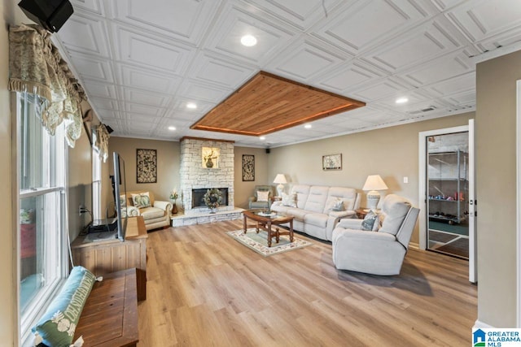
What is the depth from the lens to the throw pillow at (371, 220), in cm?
305.5
